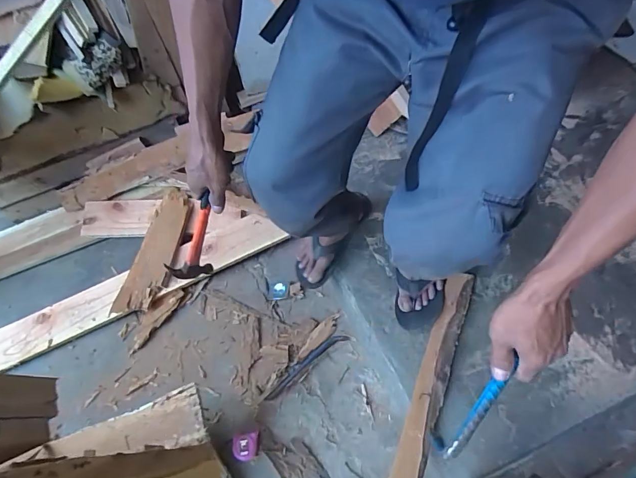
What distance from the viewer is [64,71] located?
1.01m

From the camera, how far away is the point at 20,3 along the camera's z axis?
976mm

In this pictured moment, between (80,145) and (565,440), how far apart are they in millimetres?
1416

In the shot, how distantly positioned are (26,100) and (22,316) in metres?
0.60

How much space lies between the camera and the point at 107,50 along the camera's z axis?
1011mm

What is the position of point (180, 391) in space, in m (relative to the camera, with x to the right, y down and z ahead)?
(-0.295, 0.329, 0.816)

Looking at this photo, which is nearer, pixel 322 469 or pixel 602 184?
pixel 602 184

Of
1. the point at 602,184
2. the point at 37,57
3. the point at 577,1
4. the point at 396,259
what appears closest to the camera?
the point at 602,184

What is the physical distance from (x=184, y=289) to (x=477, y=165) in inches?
34.36

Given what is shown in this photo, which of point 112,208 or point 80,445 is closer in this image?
point 80,445

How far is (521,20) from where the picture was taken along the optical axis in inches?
17.32

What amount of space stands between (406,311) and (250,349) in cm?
42.1

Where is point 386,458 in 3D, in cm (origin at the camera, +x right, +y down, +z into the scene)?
(15.7, 50.0, 86.8)

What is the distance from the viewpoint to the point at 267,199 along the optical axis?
1.838ft

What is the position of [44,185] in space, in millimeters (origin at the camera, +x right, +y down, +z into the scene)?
(-867, -169, 1207)

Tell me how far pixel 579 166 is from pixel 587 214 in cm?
86.9

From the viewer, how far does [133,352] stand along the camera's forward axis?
102.8cm

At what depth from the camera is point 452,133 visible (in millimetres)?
537

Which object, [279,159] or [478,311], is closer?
[279,159]

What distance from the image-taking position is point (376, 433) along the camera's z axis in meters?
0.90

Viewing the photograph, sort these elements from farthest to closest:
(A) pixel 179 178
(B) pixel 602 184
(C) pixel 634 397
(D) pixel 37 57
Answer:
(A) pixel 179 178 → (D) pixel 37 57 → (C) pixel 634 397 → (B) pixel 602 184

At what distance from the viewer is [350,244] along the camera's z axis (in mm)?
1035

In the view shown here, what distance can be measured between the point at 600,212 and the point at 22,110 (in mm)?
1278
